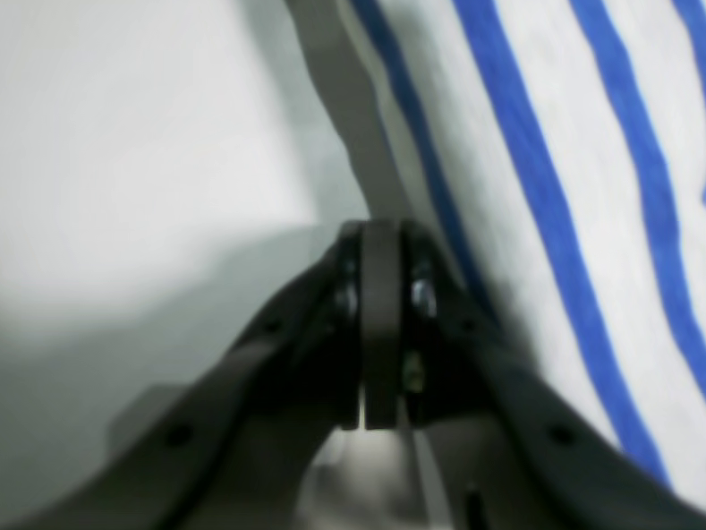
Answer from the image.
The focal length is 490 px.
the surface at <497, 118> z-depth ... 0.100 meters
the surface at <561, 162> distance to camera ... 0.106 meters
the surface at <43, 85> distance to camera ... 0.116 meters
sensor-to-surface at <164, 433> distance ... 0.065 meters
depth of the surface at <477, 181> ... 0.102 meters
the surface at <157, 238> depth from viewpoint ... 0.119 meters
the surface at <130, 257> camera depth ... 0.119 meters
